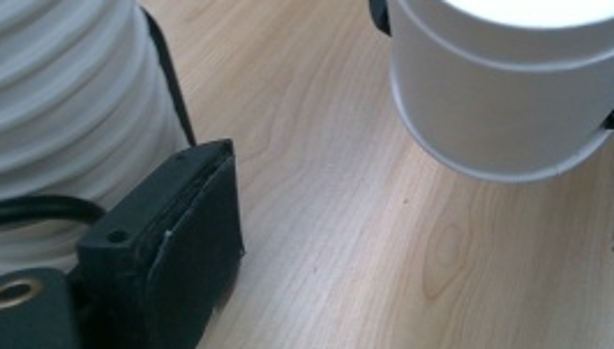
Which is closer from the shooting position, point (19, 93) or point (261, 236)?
point (19, 93)

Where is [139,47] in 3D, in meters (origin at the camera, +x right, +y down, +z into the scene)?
(-0.048, -0.037, 0.151)

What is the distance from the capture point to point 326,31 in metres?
0.357

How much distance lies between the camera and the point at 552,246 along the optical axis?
0.856 ft

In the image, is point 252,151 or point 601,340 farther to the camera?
point 252,151

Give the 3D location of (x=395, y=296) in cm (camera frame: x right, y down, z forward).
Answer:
(4.5, 6.1, 25.2)

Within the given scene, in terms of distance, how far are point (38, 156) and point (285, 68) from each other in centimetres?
22.2

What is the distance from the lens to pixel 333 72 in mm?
335

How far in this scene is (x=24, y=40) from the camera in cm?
11.4

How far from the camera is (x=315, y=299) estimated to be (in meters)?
0.254

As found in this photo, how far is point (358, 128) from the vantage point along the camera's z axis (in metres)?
0.310

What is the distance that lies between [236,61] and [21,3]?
9.33 inches

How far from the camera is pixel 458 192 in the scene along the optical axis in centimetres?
28.2

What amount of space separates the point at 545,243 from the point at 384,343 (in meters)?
0.104

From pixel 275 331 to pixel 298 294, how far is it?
20 mm

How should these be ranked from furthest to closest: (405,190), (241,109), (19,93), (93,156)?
(241,109) > (405,190) > (93,156) > (19,93)

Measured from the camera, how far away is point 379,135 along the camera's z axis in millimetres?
306

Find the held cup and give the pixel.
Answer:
(532,35)
